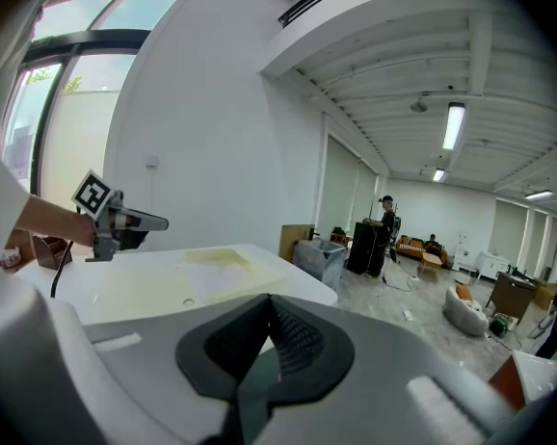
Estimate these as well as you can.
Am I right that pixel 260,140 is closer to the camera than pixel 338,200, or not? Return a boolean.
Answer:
true
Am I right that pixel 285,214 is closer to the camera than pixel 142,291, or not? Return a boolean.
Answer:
false
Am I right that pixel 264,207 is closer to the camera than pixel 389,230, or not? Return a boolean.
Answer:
true
